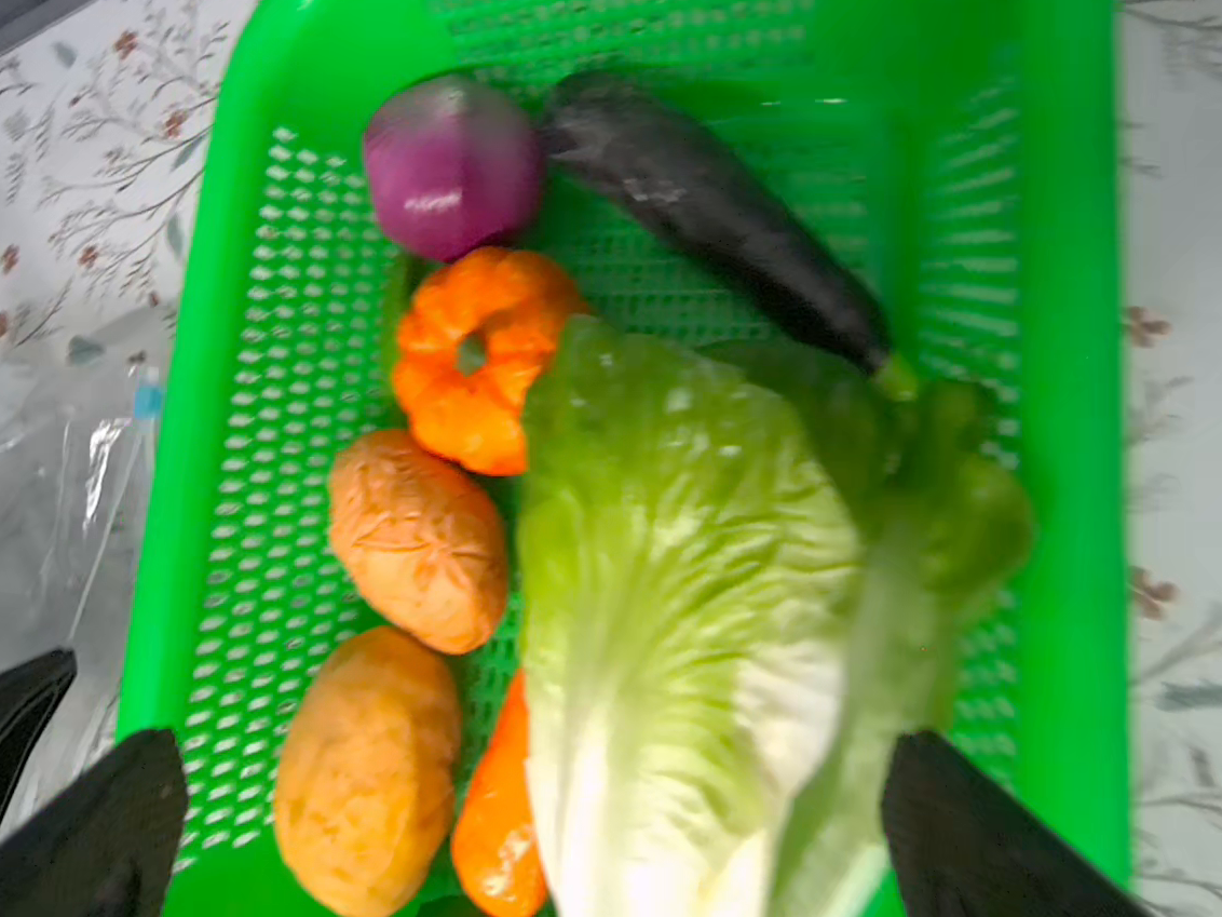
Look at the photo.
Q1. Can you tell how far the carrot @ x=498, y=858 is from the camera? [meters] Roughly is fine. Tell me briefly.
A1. Along the camera's viewing axis, the carrot @ x=498, y=858 is 0.24 meters out.

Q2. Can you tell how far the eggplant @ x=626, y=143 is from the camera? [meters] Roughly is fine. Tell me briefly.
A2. Along the camera's viewing axis, the eggplant @ x=626, y=143 is 0.26 meters out.

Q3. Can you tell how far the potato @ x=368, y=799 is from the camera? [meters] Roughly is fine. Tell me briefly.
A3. Along the camera's viewing axis, the potato @ x=368, y=799 is 0.24 meters out.

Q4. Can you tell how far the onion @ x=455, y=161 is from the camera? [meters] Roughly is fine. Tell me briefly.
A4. Along the camera's viewing axis, the onion @ x=455, y=161 is 0.26 meters out.

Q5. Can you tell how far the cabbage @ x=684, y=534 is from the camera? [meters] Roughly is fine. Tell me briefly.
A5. Along the camera's viewing axis, the cabbage @ x=684, y=534 is 0.18 meters out.

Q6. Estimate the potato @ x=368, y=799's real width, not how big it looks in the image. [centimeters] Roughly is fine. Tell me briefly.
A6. The estimated width of the potato @ x=368, y=799 is 6 centimeters.

